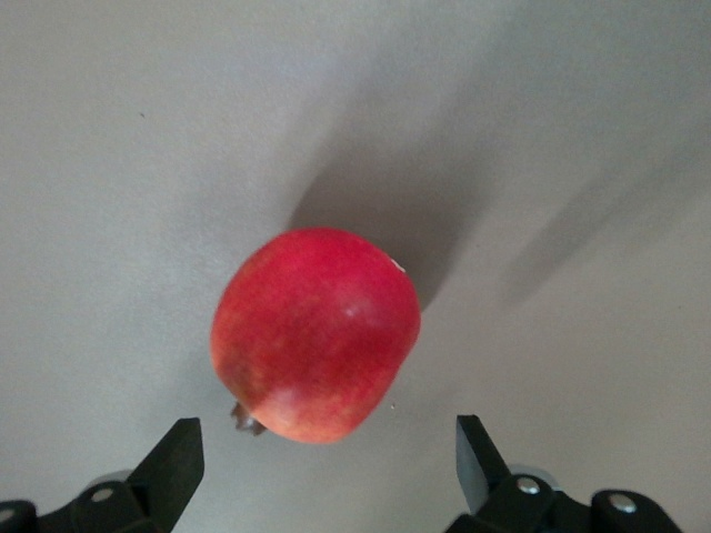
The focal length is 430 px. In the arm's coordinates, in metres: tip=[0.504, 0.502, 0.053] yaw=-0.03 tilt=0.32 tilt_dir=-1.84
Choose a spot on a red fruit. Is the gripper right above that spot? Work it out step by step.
Red fruit: at (317, 322)
Where the gripper would land: (329, 424)
Gap right in the image ≈ -0.001 m
Gap up in the image ≈ 0.050 m
Image right, in the arm's axes = (cos(yaw), sin(yaw)) = (cos(-0.03), sin(-0.03)) = (1.000, -0.030)
Image up, in the arm's axes = (-sin(yaw), cos(yaw)) = (0.030, 1.000)
Move = gap right * image right + gap up * image up = -0.001 * (1.000, -0.030) + 0.050 * (0.030, 1.000) = (0.001, 0.050) m
Goal = tip + move = (0.504, 0.502) + (0.001, 0.050) = (0.505, 0.552) m
Length of the move = sqrt(0.001^2 + 0.050^2) = 0.050 m
Lined up (within 0.02 m)? 0.050 >= 0.02, so no
